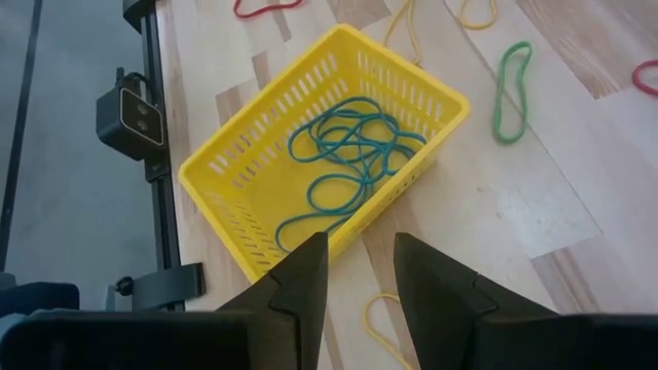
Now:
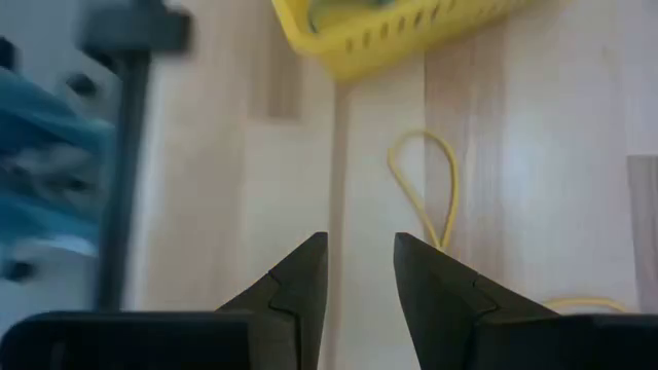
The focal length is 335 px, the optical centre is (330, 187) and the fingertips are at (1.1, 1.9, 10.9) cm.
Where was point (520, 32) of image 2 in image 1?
[420, 200]
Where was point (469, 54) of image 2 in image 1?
[391, 227]
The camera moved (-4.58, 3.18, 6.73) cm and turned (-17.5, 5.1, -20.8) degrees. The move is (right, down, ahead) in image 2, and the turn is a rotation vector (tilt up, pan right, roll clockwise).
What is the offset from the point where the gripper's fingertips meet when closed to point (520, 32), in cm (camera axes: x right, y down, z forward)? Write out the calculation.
In image 1: (420, 200)
Lens distortion: small
Corrected for the turn = (420, 200) rotated by (17.5, -5.1, 20.8) degrees = (399, 125)
Parallax in x = 399 − 520 = -121 px
Pixels from centre = 399 − 330 = 69 px
Depth = (focal length × move right − pixels from centre × move ahead) / parallax = (335 × (-4.58) − 69 × 6.73) / (-121) = (-1534.3 − 464.37) / (-121) = -1998.67 / (-121) = 16.5 cm
Right of the camera ≈ 9.6 cm
Down from the camera ≈ -7.7 cm
From the fingertips = (right, down, depth) − fingertips = (9.6, -7.7, 16.5) − (1.1, 1.9, 10.9) = (8.5, -9.6, 5.6) cm
If I closed now, would that point be between the fingertips? no
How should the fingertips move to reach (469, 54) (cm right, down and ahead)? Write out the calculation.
In image 1: (391, 227)
Lens distortion: small
Corrected for the turn = (391, 227) rotated by (17.5, -5.1, 20.8) degrees = (362, 140)
Parallax in x = 362 − 469 = -107 px
Pixels from centre = 362 − 330 = 32 px
Depth = (focal length × move right − pixels from centre × move ahead) / parallax = (335 × (-4.58) − 32 × 6.73) / (-107) = (-1534.3 − 215.36) / (-107) = -1749.66 / (-107) = 16.4 cm
Right of the camera = (x − centre x) × depth / focal length = (469 − 330) × 16.4 / 335 = 6.8 cm
Down from the camera = (y − centre y) × depth / focal length = (54 − 187) × 16.4 / 335 = -6.5 cm
From the fingertips = (right, down, depth) − fingertips = (6.8, -6.5, 16.4) − (1.1, 1.9, 10.9) = (5.7, -8.4, 5.5) cm
If I closed now, would that point be between the fingertips? no
